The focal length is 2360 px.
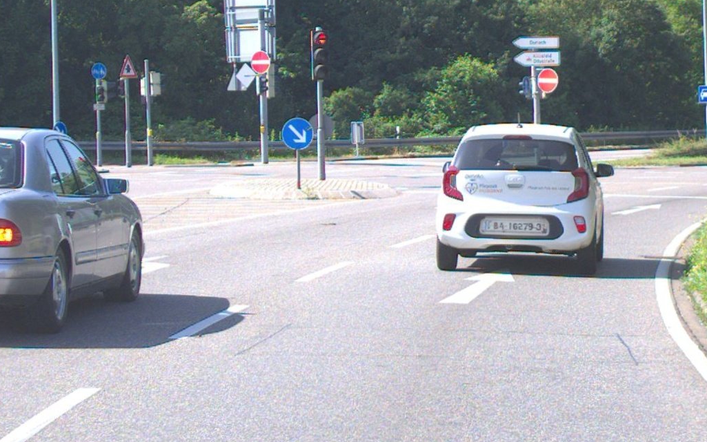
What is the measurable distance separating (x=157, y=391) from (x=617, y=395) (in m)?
2.66

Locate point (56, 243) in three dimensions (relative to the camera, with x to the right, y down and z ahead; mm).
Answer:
(-1927, 145, 15351)

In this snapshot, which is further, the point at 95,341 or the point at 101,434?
the point at 95,341

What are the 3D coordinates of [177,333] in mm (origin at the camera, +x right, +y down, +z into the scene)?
(-1296, 816, 17449)

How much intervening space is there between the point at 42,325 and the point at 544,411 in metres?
4.27

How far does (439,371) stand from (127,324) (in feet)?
13.0

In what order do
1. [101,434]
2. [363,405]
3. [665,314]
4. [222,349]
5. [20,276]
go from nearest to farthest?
[101,434], [363,405], [20,276], [222,349], [665,314]

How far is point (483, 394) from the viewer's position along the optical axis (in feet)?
43.4

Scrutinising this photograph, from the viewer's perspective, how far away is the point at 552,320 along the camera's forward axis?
1903 centimetres

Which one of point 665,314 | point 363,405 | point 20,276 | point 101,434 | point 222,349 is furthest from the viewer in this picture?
point 665,314

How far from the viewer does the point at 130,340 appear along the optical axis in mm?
16697

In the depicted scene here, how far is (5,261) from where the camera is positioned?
1499 cm

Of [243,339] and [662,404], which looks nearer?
[662,404]

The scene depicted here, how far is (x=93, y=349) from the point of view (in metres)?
16.1

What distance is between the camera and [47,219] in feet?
50.6

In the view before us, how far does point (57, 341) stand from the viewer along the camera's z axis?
15777 millimetres

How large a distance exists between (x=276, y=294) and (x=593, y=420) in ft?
29.9

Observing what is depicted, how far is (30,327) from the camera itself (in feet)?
50.9

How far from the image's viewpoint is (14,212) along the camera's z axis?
15.1 m

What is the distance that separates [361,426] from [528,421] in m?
0.90

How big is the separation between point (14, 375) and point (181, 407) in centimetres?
200

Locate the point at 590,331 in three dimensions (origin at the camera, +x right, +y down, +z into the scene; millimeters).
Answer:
(1819, 839, 18149)

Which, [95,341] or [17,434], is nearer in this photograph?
[17,434]
